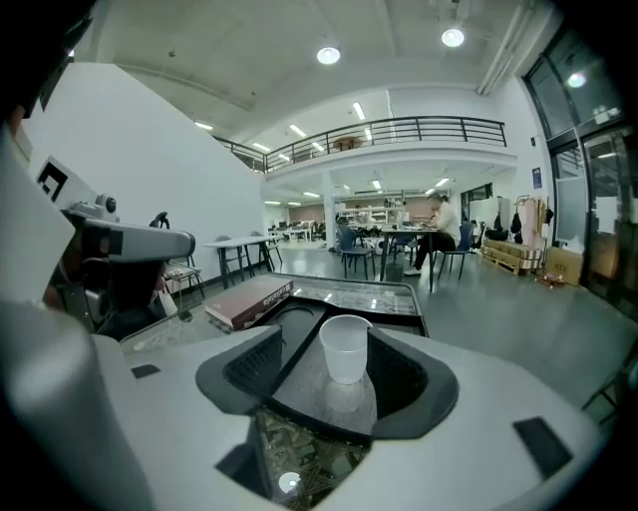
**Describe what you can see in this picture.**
A wide view from your gripper shows a translucent plastic cup between the dark jaws, a thick book on a table behind it, and a large workspace with a person seated at a table below a railed balcony.

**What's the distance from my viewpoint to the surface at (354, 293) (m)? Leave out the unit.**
0.45

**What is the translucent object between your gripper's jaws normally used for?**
It is a cup, normally used for holding drinks.

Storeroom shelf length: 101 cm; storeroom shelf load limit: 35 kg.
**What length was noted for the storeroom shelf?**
The storeroom shelf is noted as 101 cm long.

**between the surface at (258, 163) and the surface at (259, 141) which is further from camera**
surface at (259, 141)

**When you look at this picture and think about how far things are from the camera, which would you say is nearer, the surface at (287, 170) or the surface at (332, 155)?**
surface at (332, 155)

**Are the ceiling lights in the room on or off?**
They are on.

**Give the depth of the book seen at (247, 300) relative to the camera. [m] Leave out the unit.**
0.37

